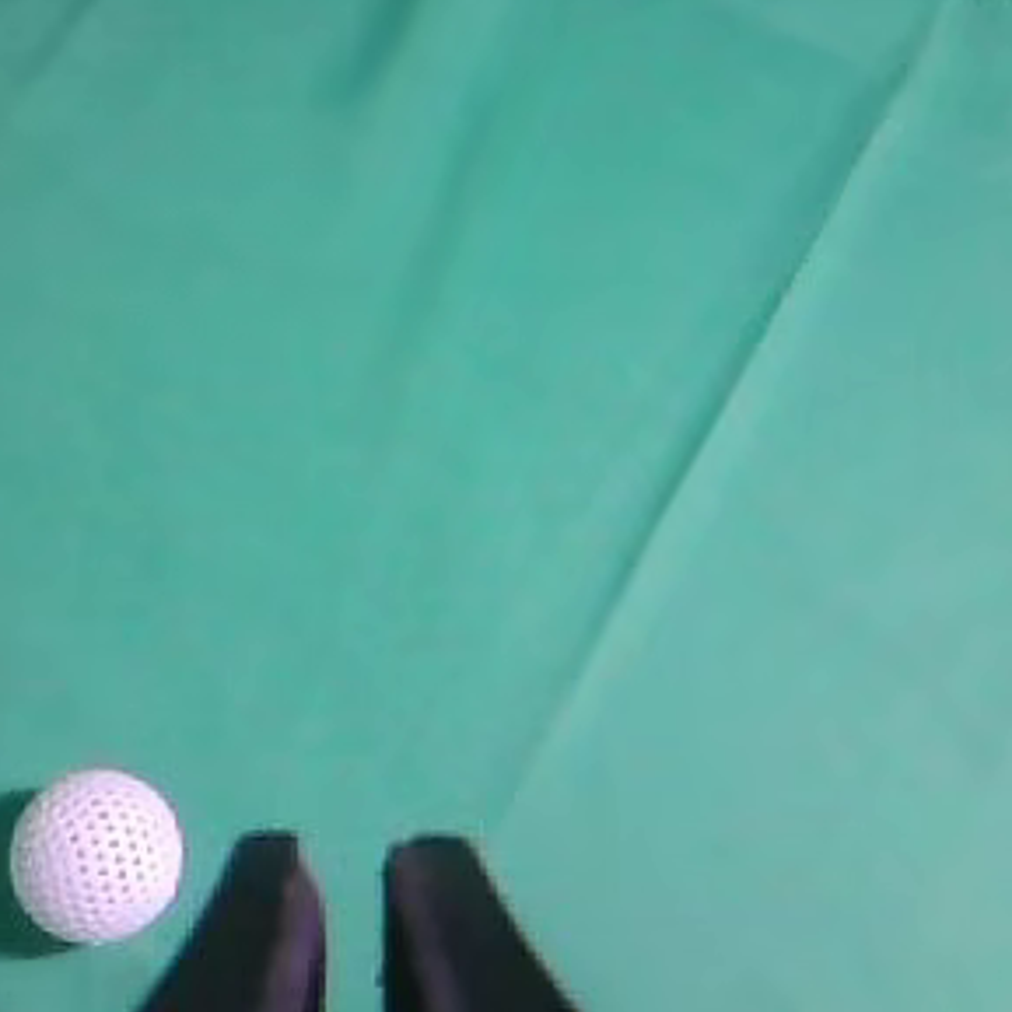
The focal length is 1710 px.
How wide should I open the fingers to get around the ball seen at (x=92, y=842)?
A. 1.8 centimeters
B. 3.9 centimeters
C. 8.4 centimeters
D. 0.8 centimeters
B.

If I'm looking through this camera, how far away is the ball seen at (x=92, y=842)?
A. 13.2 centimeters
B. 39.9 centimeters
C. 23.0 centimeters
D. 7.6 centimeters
B.

